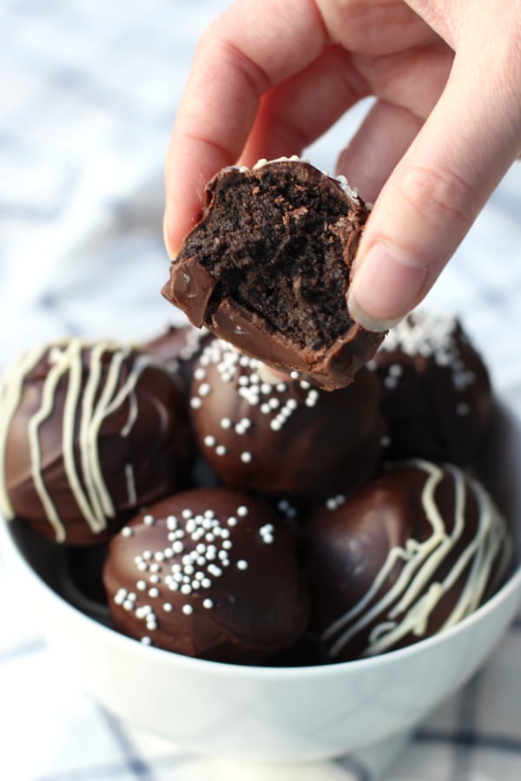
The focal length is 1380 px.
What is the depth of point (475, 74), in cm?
21.1
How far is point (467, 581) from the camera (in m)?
0.25
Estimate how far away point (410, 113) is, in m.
0.29
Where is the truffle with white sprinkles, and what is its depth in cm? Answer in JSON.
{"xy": [207, 578], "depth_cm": 24.2}
